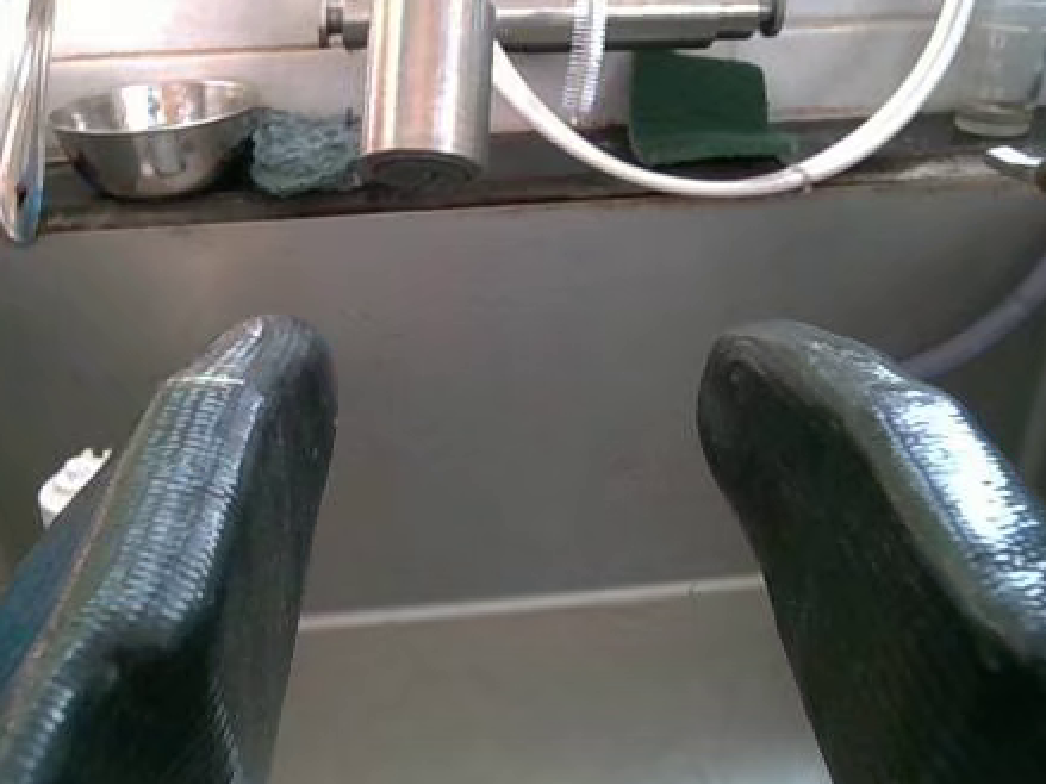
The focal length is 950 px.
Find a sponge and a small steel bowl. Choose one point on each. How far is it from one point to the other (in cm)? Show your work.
Sponge: pixel (699, 106), depth ≈ 43.3 cm
Small steel bowl: pixel (144, 141), depth ≈ 36.9 cm
Difference across the image ≈ 23.4 cm
Depth difference = 43.3 − 36.9 = 6.4 cm
Total distance = √(difference across the image² + depth difference²) = √(23.4² + 6.4²) = 24.3 cm
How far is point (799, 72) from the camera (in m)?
0.441
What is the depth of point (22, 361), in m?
0.402
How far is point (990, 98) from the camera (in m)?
0.444
